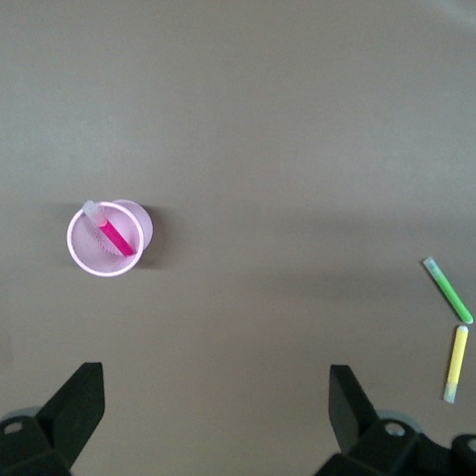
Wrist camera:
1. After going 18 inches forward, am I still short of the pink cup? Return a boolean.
false
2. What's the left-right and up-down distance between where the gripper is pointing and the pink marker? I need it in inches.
6.2 inches to the left, then 2.6 inches up
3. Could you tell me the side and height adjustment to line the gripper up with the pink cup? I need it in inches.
7.1 inches to the left, then 0.5 inches up
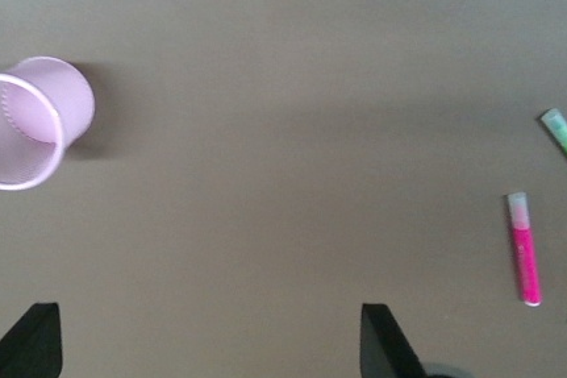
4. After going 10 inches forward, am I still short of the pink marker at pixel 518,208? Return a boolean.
true
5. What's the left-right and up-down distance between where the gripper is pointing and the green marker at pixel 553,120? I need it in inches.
11.7 inches to the right, then 2.2 inches up
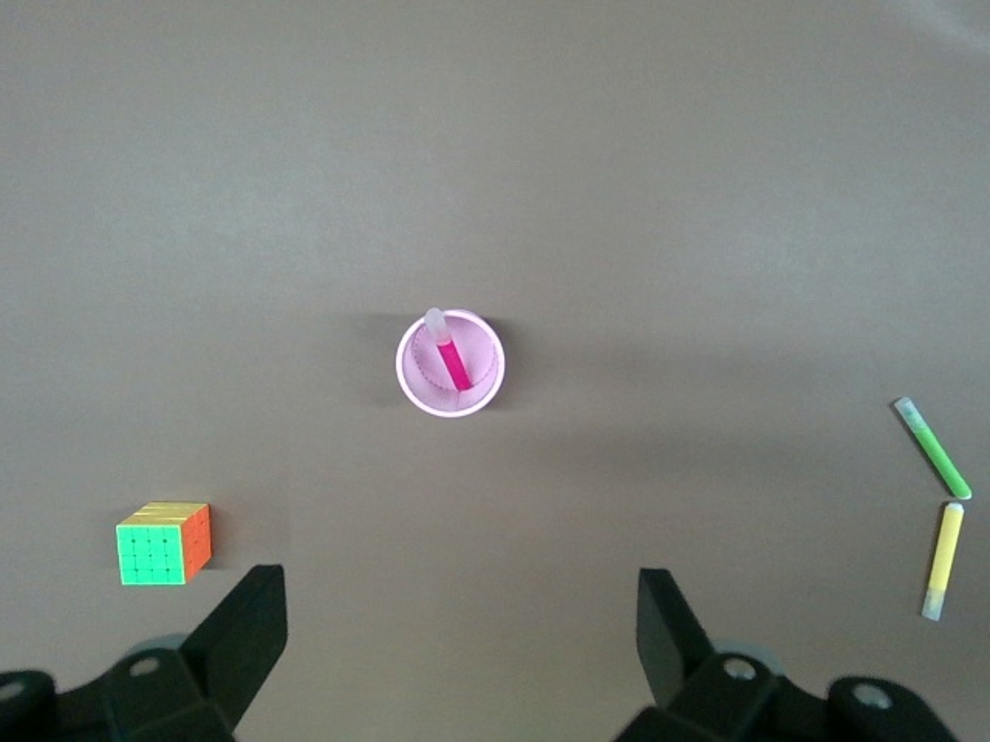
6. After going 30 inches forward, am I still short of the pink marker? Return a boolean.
false
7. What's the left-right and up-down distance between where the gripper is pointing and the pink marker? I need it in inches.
1.6 inches to the left, then 2.9 inches up
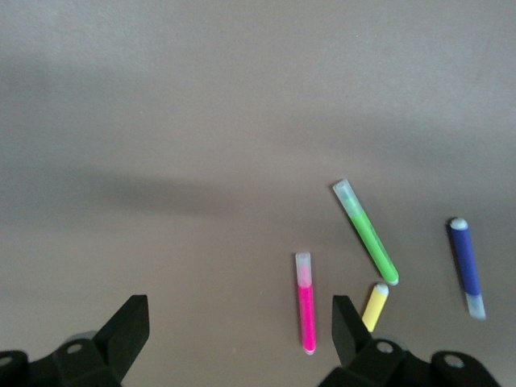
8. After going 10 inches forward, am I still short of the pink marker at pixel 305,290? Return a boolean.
false
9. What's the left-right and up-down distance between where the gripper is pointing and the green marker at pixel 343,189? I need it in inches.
3.5 inches to the right, then 2.2 inches up
